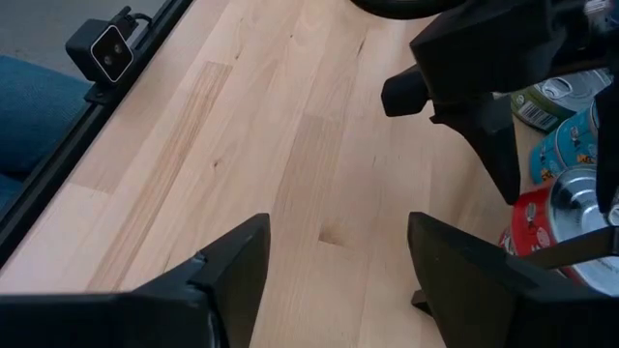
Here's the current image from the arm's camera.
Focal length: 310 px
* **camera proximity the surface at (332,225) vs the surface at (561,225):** the surface at (561,225)
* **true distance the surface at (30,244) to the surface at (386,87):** 319 mm
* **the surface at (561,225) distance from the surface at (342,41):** 318 mm
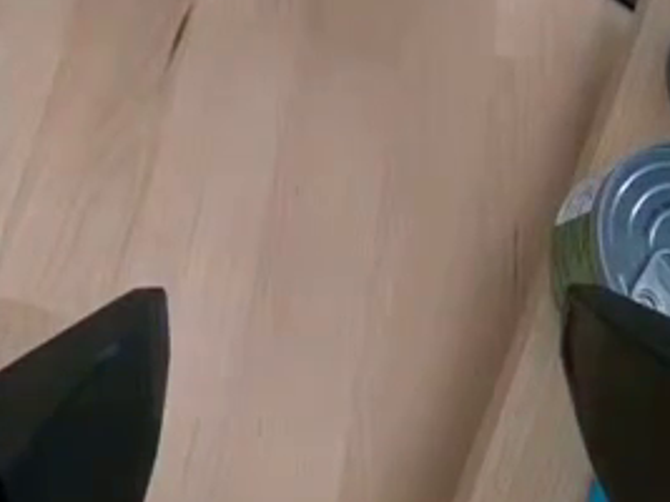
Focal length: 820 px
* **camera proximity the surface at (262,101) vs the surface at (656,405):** the surface at (656,405)
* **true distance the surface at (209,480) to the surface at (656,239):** 181 mm
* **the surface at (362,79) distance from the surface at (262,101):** 49 mm
